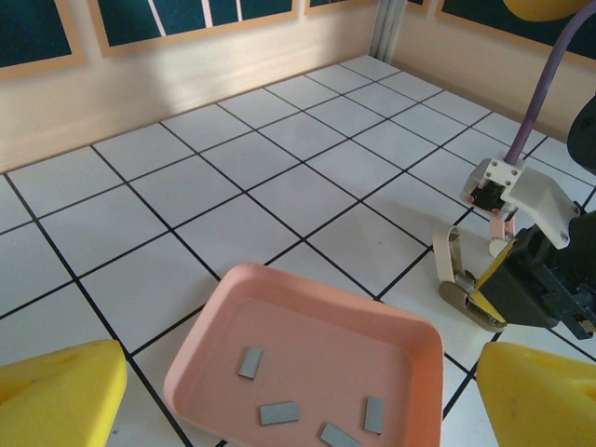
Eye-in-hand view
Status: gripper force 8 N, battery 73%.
What's the depth to the tray at 307,291 (inches)? A rough figure will do.
12 in
Does the camera see the spot at pixel 307,258 at a greater distance than the spot at pixel 370,433? True or false?
True
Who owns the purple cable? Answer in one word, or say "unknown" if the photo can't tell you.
Unknown
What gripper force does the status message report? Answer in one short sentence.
The reported gripper force is 8 N.
What's the distance to the spot at pixel 47,243 from the camera position (inches)? A rough figure will do.
14 in
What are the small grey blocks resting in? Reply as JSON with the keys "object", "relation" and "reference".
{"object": "small grey blocks", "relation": "in", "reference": "pink tray"}
Depth to the spot at pixel 49,76, please. Measure in inches. A rough figure will do.
16 in
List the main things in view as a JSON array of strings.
["pink tray", "grey blocks", "white tiled surface", "yellow gripper fingers", "robot arm with a gripper", "purple cable", "wall", "dark framed panels"]
